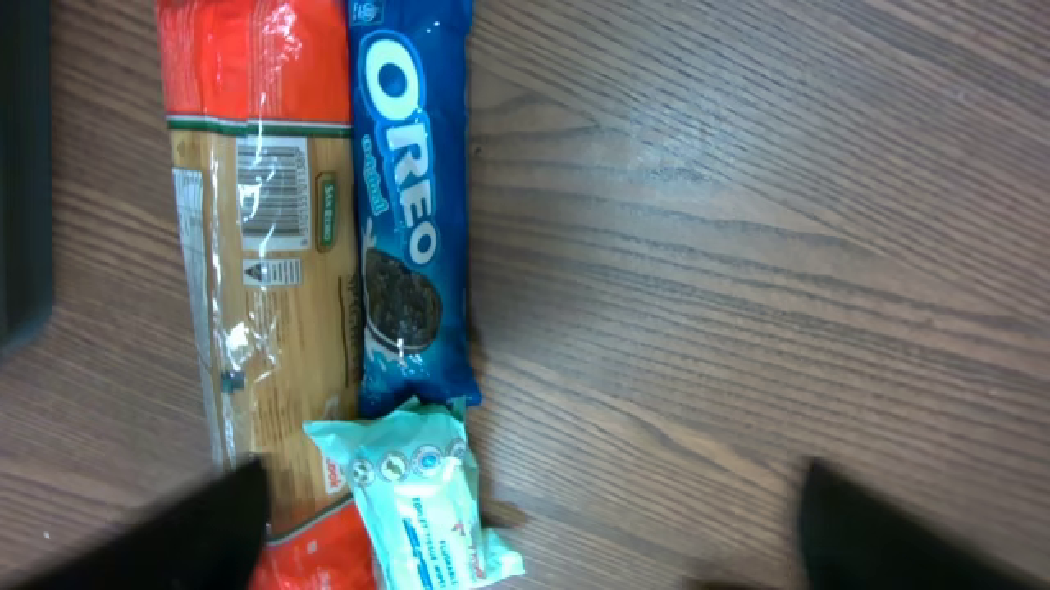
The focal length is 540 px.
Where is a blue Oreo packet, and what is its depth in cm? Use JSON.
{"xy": [406, 31], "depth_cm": 19.9}
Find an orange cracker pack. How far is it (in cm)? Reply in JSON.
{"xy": [253, 51], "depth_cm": 19.1}
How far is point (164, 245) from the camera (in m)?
0.259
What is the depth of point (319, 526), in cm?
25.5
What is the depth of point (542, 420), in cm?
28.3
